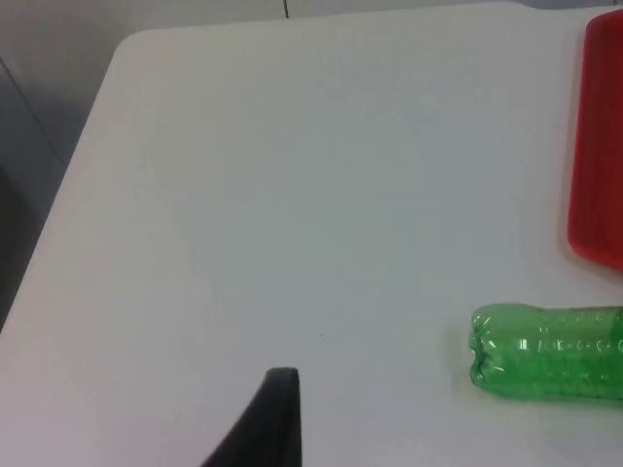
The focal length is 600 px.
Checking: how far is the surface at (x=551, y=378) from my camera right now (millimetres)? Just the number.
386
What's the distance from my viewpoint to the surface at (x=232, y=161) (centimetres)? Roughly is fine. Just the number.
58
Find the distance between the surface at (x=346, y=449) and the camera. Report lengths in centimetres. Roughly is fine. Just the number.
39
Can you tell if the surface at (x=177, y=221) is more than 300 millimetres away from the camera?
Yes
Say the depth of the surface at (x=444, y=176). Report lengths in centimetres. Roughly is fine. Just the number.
54
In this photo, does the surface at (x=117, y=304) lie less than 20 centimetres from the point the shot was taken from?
No
